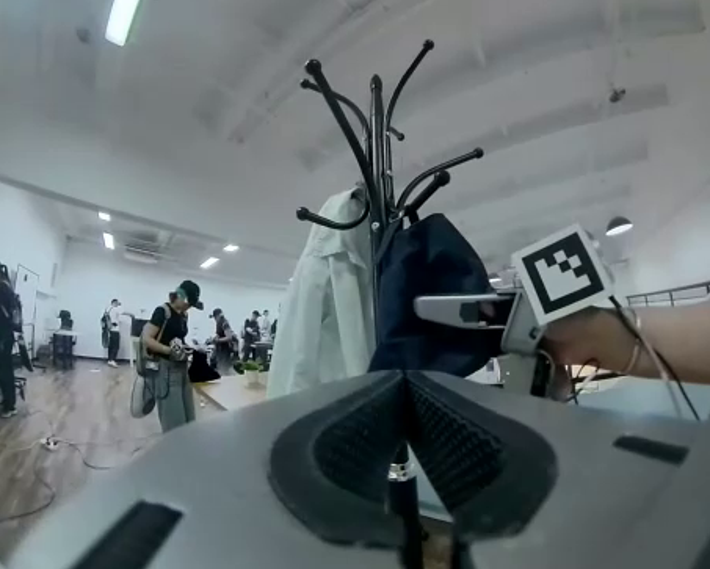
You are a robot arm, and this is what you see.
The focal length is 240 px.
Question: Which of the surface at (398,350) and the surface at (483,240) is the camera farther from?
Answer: the surface at (483,240)

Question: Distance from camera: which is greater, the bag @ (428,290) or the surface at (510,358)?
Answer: the bag @ (428,290)

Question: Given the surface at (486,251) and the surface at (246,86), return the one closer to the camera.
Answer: the surface at (246,86)

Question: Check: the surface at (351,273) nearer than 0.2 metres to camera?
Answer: no

